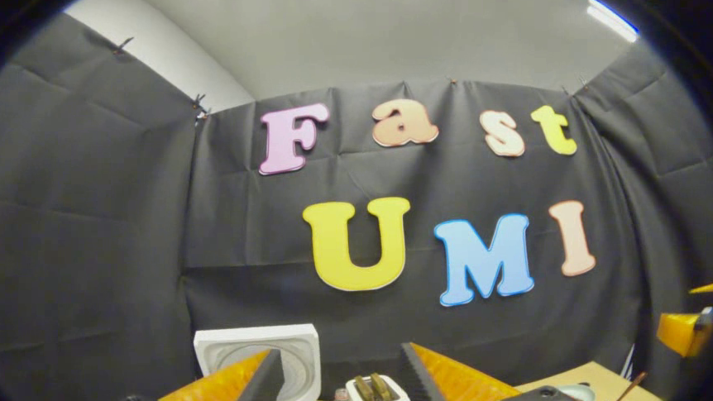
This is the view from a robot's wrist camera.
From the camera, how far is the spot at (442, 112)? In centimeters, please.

107.1 centimeters

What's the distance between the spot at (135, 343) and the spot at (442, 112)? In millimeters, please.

1596 millimeters

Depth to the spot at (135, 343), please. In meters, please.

0.537 meters

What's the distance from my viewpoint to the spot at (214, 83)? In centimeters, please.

235.1 centimeters

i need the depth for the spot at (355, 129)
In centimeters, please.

110.3 centimeters

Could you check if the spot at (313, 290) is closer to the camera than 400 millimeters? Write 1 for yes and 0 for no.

0

